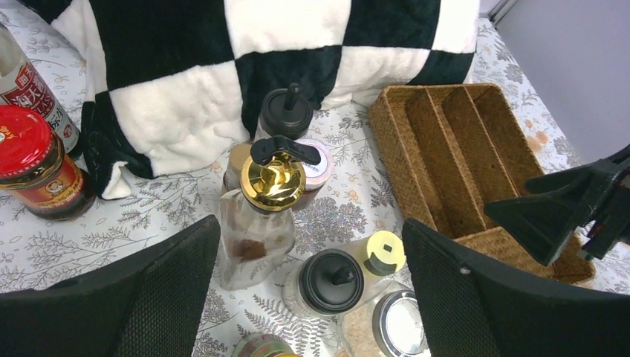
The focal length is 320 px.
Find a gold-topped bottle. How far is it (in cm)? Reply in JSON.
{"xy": [255, 215], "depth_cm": 18.4}
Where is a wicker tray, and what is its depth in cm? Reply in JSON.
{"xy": [427, 143], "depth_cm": 52.9}
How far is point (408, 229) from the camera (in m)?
0.139
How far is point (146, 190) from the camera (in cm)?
40.2
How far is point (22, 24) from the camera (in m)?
0.447
